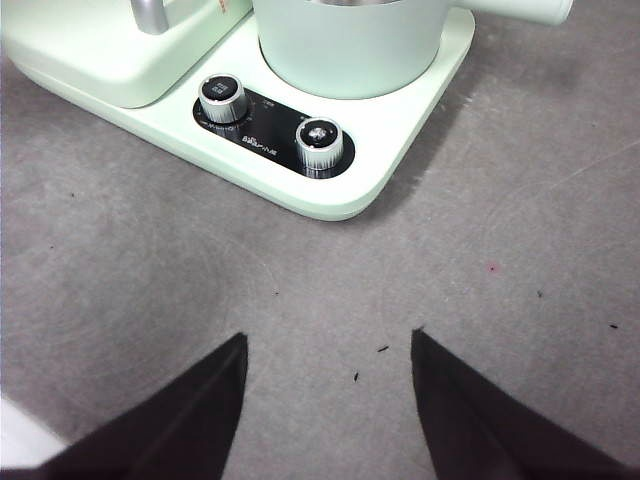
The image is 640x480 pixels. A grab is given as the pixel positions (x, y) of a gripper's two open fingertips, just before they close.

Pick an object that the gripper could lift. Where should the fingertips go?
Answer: [[189, 113], [262, 96]]

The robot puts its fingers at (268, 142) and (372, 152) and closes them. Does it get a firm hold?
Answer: Yes

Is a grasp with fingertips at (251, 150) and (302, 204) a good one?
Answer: No

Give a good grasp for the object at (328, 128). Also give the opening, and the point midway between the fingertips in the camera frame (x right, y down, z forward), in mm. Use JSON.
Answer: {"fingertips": [[282, 149], [357, 147]], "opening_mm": 55, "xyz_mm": [-6, -65, 326]}

